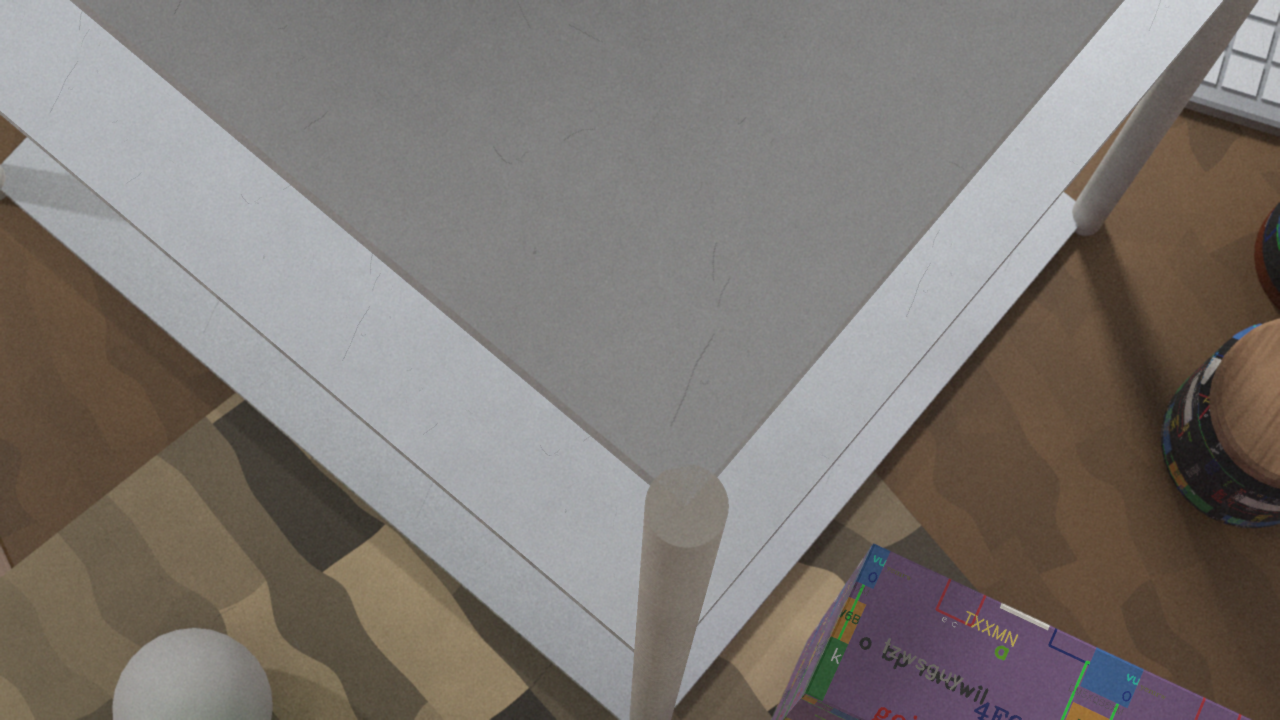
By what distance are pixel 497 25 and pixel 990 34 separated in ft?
0.32

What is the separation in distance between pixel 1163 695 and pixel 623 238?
386 millimetres

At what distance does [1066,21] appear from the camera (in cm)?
48.1

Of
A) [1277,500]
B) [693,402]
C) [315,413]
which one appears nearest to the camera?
[693,402]

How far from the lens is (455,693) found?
3.494 feet

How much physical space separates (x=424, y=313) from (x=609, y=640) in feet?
1.04

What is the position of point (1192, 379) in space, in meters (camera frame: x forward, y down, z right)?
(1.051, 0.008, 0.239)

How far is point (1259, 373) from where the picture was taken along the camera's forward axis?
1.00 meters

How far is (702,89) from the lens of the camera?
1.565 ft

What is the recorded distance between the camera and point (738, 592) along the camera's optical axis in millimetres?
1066

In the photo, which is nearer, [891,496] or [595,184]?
[595,184]

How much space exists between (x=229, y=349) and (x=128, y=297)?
0.05 meters

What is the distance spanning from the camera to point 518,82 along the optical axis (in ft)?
1.56

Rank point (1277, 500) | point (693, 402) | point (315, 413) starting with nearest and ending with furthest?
point (693, 402) < point (1277, 500) < point (315, 413)

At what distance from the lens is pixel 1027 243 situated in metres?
1.10

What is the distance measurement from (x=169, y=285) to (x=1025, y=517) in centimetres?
39.8

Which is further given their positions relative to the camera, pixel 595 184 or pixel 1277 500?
pixel 1277 500

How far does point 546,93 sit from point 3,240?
69.0 cm

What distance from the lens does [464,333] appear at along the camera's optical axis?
0.78 meters

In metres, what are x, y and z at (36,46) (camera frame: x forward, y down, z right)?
(0.799, -0.103, -0.199)

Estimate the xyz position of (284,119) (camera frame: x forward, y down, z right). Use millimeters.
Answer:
(475, -47, -70)

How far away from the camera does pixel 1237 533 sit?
3.560 ft
